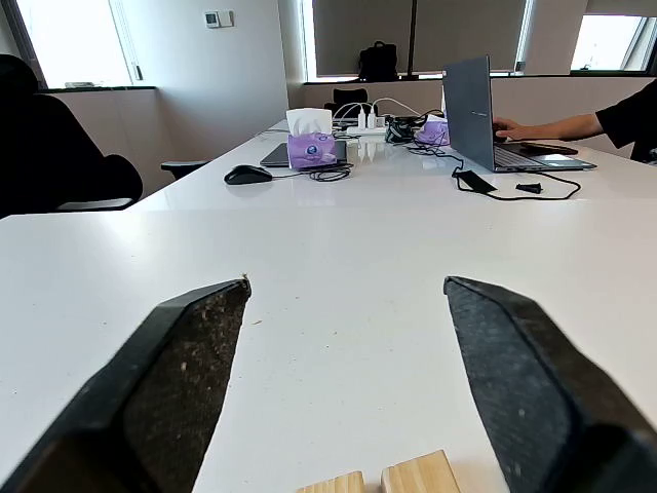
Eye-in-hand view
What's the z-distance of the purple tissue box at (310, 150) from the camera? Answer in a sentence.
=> It's 78.8 centimetres away.
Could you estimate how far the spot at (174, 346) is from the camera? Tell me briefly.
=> Close to 6.2 centimetres.
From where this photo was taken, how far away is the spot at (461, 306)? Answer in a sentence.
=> It's about 8.9 centimetres away.
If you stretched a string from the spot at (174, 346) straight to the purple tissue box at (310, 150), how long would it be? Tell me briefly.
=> Looks like 79.0 centimetres.
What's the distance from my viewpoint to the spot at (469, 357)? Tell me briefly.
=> Somewhere near 8.4 centimetres.
